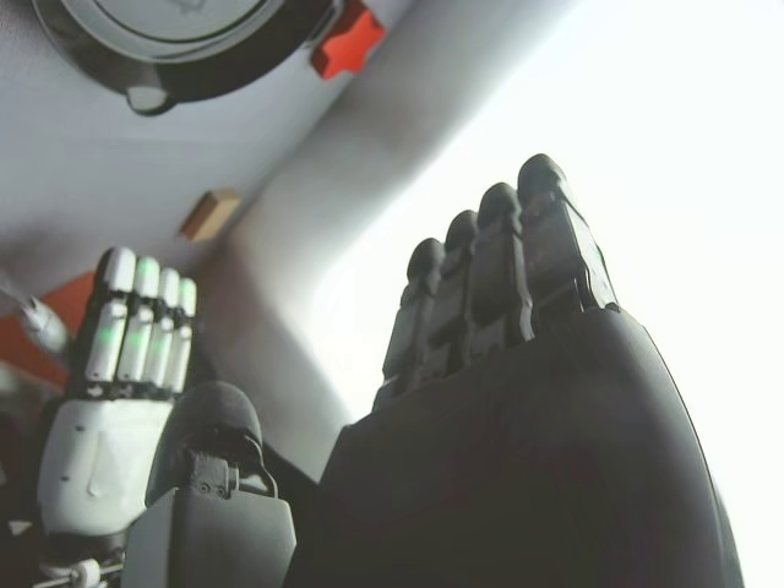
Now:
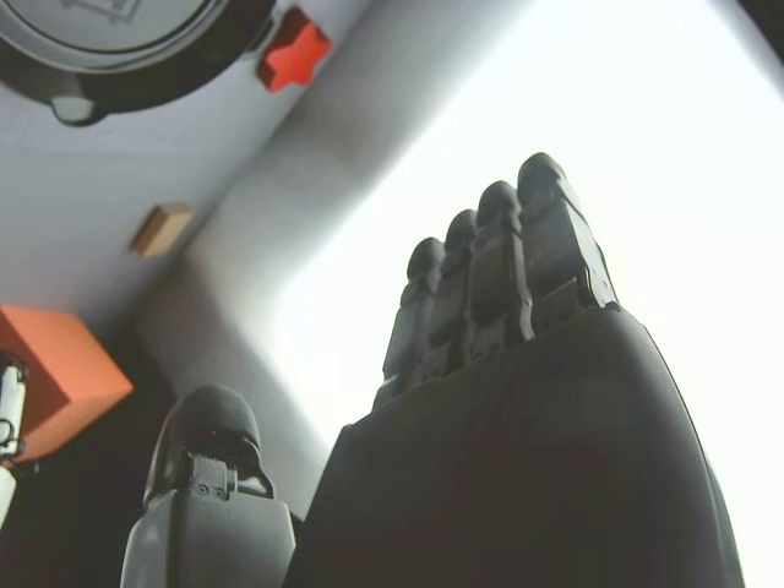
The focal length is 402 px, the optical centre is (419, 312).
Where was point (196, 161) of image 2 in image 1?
[248, 147]
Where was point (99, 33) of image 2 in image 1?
[174, 23]
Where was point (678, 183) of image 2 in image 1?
[731, 178]
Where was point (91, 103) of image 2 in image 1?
[164, 93]
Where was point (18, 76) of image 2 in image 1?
[102, 67]
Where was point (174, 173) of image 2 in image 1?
[227, 159]
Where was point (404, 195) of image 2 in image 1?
[448, 184]
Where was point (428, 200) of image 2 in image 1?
[471, 189]
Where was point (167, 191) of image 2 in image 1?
[218, 177]
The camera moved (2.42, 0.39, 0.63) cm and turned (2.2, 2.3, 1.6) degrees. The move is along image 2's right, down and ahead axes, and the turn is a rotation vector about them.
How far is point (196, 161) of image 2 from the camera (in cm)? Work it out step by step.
Match in image 1: (248, 147)
Lens distortion: small
Without the rotation = (248, 147) rotated by (-2.2, -2.3, -1.6) degrees = (227, 167)
Parallax in x = 227 - 196 = 31 px
Pixels from centre = 227 - 419 = -192 px
Depth = (focal length * move right - pixels from centre * move ahead) / parallax = (402 * 2.42 - (-192) * 0.63) / 31 = (972.84 - (-120.96)) / 31 = 1093.8 / 31 = 35.3 cm
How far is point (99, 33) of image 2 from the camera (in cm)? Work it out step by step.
Match in image 1: (174, 23)
Lens distortion: too large to triangulate
Depth ≈ 20.3 cm
